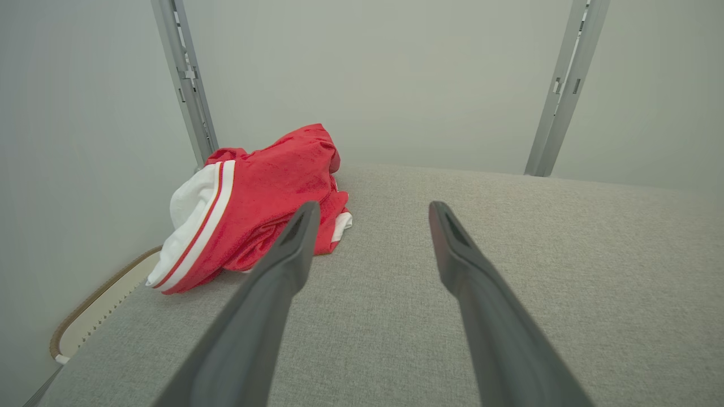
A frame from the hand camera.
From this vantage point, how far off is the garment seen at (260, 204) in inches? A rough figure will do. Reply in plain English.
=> The camera is 11 in from the garment seen at (260, 204).
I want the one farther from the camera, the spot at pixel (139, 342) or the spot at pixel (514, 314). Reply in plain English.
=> The spot at pixel (139, 342), by depth.
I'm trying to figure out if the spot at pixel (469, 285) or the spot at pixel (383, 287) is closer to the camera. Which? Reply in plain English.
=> The spot at pixel (469, 285) is in front.
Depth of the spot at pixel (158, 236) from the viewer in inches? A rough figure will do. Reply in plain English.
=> 26 in.
